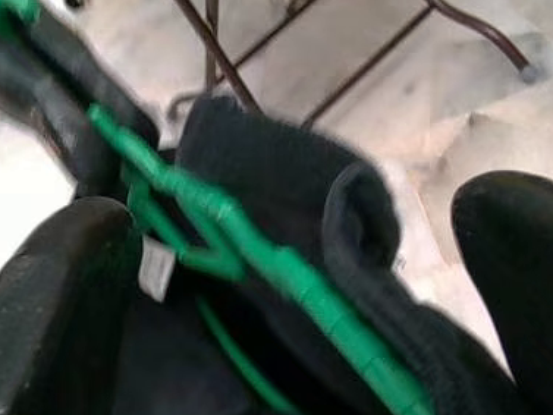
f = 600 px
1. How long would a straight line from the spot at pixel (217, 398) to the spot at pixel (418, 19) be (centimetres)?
104.7 cm
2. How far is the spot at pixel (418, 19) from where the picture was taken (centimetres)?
110.1 cm.
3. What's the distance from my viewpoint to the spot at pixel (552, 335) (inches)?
3.0 in from the camera.
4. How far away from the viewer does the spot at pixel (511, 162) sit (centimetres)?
About 99.3 cm from the camera.
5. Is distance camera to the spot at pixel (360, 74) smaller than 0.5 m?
no
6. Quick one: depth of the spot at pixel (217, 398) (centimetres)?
Around 16.6 cm.
